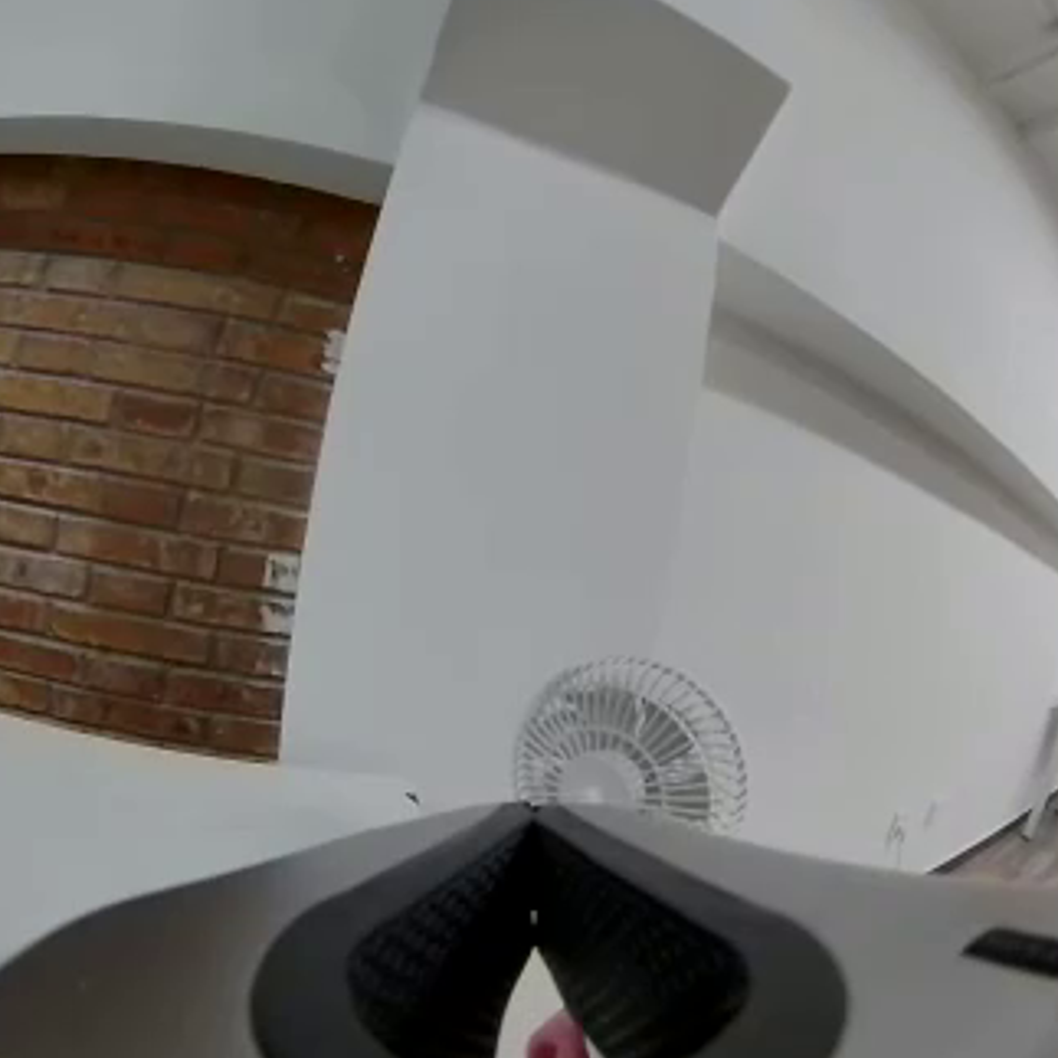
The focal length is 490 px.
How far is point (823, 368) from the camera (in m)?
0.852
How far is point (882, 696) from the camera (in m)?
1.012
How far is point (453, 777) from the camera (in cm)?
51.0
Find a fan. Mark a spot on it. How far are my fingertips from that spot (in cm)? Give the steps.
Where the fingertips would meet: pixel (545, 787), depth ≈ 11.0 cm
Fan: pixel (633, 741), depth ≈ 26.0 cm
Forward = object depth - fingertip depth = 26.0 - 11.0 = 15.0 cm
Right of the fingertips ≈ 5.9 cm
Down from the fingertips ≈ 4.7 cm
Distance = √(forward² + right² + down²) = √(15.0² + 5.9² + 4.7²) = 16.8 cm
